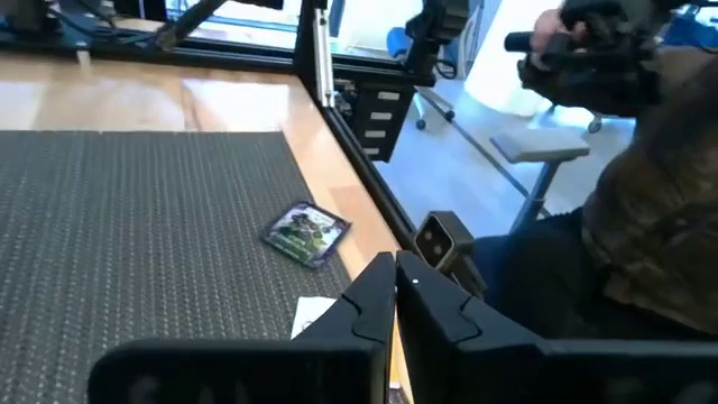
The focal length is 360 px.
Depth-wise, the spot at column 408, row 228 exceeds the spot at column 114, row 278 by 12.1 centimeters.
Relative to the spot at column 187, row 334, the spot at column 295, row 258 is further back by 7.2 centimeters.
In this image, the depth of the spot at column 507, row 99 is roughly 296.4 centimeters.
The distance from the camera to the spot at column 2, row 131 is 34.7 centimeters.
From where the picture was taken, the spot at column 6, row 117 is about 36.4 centimeters away.
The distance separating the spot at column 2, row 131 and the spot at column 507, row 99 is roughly 313.8 centimeters.
